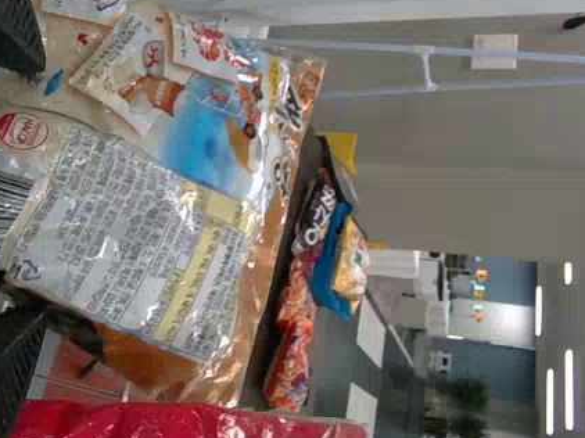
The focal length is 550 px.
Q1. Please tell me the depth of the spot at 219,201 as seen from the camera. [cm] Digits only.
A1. 20.6

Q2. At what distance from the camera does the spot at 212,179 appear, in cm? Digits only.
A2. 20.6

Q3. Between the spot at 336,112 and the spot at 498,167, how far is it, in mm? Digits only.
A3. 490

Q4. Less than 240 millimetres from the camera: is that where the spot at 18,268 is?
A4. yes

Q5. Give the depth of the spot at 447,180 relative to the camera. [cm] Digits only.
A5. 161.0

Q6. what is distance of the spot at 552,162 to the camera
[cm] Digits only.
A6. 142.4

